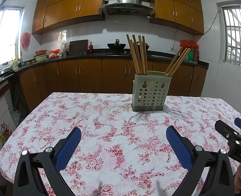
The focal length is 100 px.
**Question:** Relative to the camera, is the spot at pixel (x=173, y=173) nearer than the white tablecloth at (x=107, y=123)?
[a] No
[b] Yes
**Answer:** b

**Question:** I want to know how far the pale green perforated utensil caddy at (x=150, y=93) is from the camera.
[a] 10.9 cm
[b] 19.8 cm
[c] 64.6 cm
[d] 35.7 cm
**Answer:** d

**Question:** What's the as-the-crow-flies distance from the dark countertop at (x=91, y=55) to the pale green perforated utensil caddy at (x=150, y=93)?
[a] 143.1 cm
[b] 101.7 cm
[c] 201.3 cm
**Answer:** a

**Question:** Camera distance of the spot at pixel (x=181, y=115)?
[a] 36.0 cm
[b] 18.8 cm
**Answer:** a

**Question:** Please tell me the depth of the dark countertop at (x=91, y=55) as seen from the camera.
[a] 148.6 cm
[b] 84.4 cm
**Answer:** a

